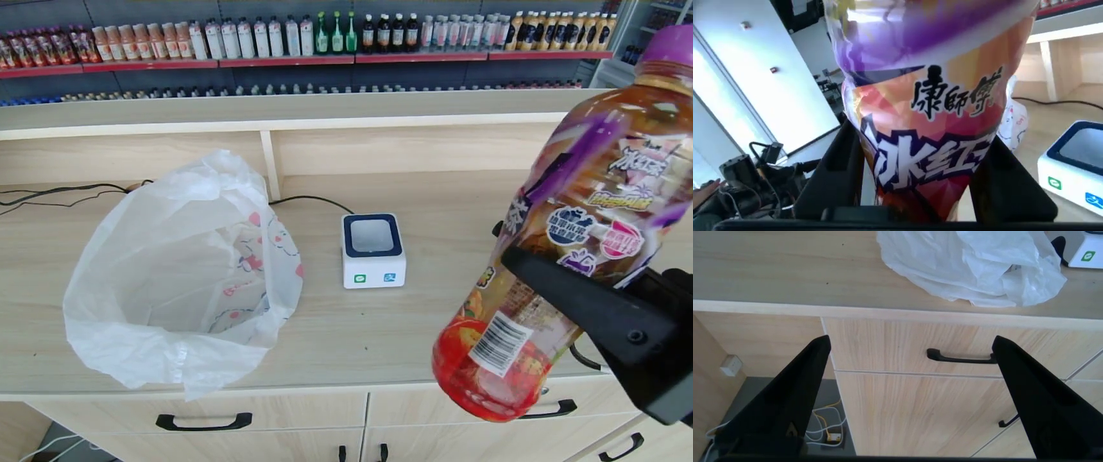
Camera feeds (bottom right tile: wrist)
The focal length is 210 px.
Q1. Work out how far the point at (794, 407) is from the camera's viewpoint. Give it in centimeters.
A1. 8.3 cm

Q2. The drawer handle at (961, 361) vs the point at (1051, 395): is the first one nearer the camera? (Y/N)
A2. N

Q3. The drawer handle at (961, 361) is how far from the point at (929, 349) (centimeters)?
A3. 5.7 cm

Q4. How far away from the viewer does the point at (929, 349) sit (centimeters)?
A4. 35.2 cm

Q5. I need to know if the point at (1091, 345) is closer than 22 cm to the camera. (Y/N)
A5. N

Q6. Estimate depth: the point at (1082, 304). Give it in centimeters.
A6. 31.7 cm

